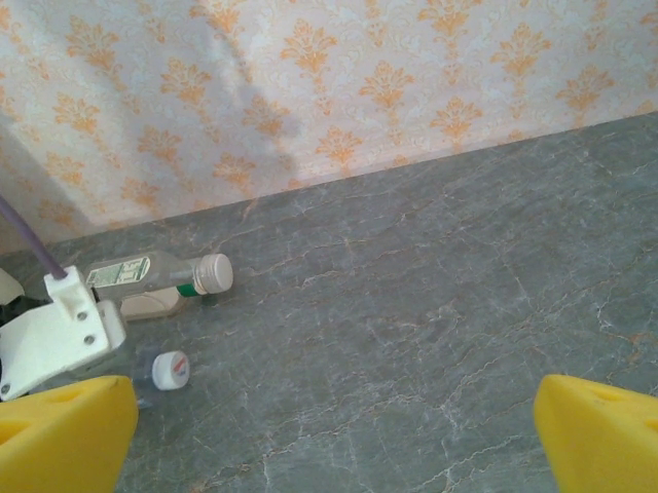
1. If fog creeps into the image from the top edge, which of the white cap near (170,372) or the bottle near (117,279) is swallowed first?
the bottle
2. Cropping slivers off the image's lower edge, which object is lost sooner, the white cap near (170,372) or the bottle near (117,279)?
the white cap
